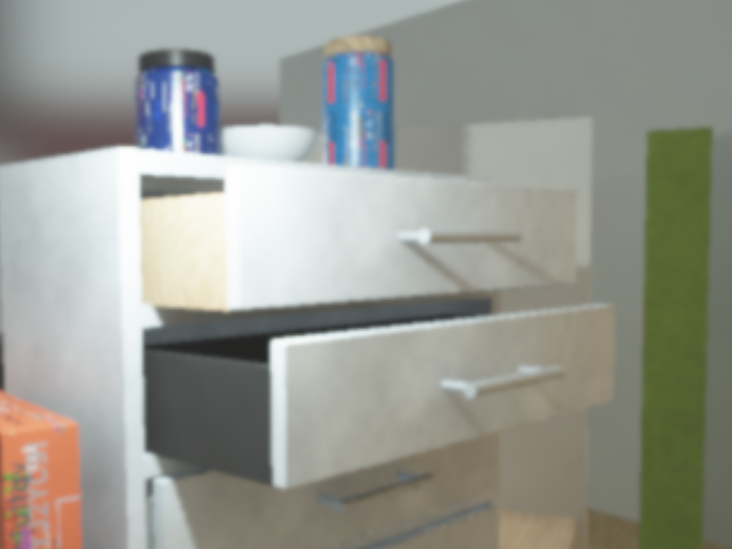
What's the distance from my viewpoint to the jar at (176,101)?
Depth: 75.4 cm.

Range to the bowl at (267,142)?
Estimated at 83.1 cm.

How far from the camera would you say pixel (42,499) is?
Somewhere near 60.7 cm.

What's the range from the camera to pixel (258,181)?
It's roughly 60.9 cm from the lens.

